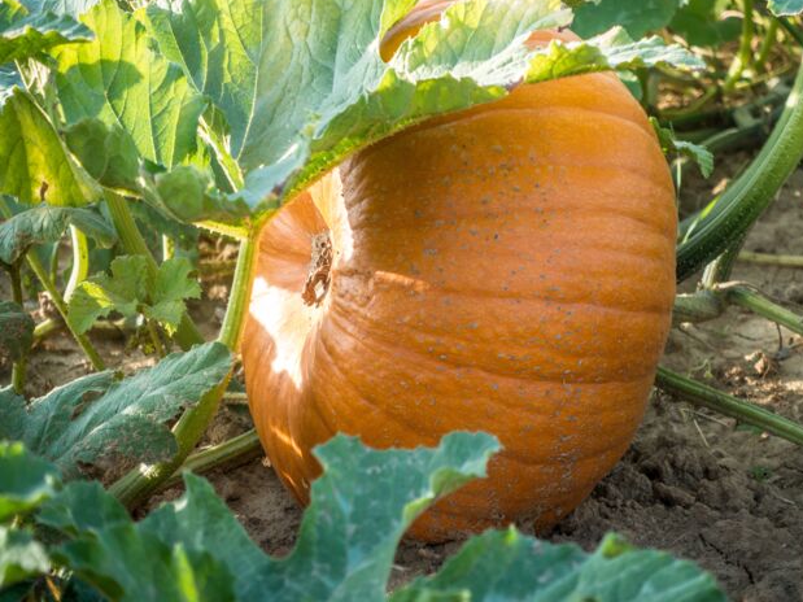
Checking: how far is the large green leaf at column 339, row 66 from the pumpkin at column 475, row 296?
0.17 metres
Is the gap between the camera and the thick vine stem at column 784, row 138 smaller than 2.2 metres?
yes
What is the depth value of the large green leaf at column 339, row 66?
1.19 metres
